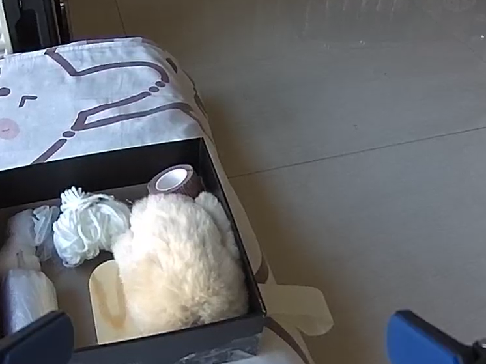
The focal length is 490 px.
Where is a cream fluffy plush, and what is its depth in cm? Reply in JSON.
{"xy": [178, 253], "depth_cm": 32.1}
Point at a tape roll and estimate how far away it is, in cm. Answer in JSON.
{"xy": [178, 180], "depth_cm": 41.4}
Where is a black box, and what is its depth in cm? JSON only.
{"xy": [120, 362], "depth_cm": 30.1}
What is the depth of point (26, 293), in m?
0.336
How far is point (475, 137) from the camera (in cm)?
82.3
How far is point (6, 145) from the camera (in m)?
0.502
